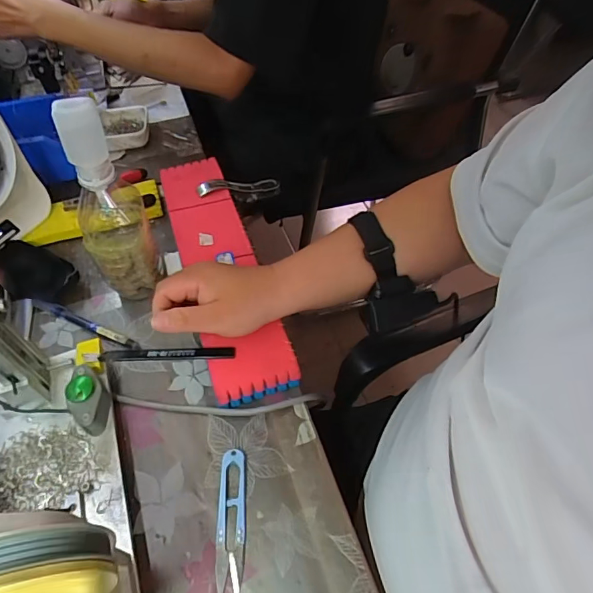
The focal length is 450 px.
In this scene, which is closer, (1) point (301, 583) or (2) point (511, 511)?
(2) point (511, 511)

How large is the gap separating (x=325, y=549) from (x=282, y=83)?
2.589 feet

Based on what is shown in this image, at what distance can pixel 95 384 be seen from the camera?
1.292 ft

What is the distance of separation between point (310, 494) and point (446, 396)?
141 millimetres

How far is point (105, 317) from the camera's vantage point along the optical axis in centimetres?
48.7

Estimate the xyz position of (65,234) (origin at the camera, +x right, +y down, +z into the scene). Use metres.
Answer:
(-0.290, -0.078, 0.553)

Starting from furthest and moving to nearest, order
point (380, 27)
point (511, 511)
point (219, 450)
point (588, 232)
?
point (380, 27), point (219, 450), point (511, 511), point (588, 232)

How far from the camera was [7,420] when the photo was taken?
0.405 m

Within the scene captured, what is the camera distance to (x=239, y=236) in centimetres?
52.4

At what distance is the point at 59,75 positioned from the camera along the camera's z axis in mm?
668

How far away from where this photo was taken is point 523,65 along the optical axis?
1.361 m

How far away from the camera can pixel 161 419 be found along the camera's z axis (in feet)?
1.392

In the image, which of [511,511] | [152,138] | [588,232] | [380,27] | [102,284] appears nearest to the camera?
[588,232]

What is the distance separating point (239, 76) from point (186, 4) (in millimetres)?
259

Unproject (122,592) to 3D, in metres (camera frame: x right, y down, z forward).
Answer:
(-0.117, 0.196, 0.309)

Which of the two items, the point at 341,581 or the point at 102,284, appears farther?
the point at 102,284

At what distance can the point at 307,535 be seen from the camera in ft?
1.202

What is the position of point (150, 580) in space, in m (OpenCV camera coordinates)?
(-0.111, 0.214, 0.351)

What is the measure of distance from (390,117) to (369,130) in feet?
0.141

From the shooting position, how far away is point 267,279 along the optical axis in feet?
1.366

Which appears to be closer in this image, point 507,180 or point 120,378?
point 507,180

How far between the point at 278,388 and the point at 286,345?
1.60 inches

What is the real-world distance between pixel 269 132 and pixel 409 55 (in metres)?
0.339
